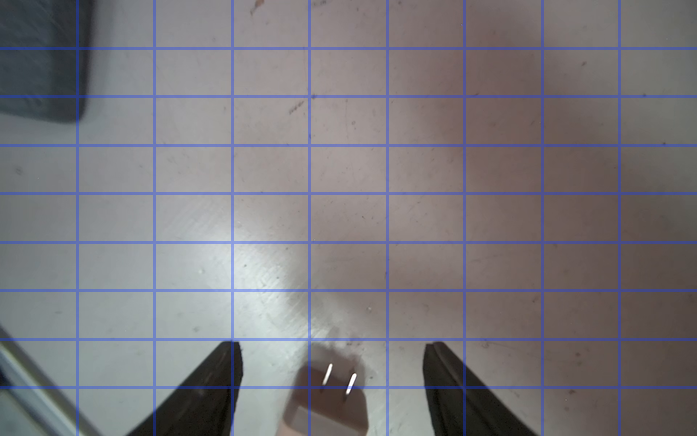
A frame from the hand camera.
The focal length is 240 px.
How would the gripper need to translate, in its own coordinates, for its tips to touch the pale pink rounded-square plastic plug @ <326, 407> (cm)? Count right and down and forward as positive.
(-0.7, 4.2, 0.5)
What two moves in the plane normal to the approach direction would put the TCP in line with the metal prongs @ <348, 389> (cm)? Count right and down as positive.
(0.5, 5.2)
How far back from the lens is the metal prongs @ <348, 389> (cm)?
13.5
